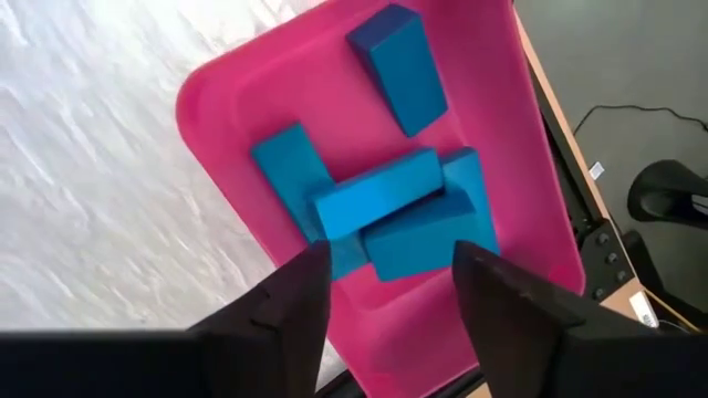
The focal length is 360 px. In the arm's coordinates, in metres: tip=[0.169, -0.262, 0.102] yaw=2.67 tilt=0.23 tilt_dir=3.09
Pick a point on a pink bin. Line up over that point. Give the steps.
Pink bin: pixel (221, 100)
Where the gripper would land: (346, 201)
Error right in the picture ≈ -0.058 m
Error up in the picture ≈ 0.048 m
Picture right, in the arm's axes = (cos(yaw), sin(yaw)) = (cos(2.67), sin(2.67)) = (-0.891, 0.454)
Picture up, in the arm's axes = (-sin(yaw), cos(yaw)) = (-0.454, -0.891)
Move = error right × picture right + error up × picture up = -0.058 × (-0.891, 0.454) + 0.048 × (-0.454, -0.891) = (0.030, -0.069) m
Target = tip + move = (0.169, -0.262) + (0.030, -0.069) = (0.199, -0.331) m
Distance to move = √(0.030² + (-0.069)²) = 0.075 m
Lined up to begin with (within 0.02 m)? 0.075 ≥ 0.02, so no
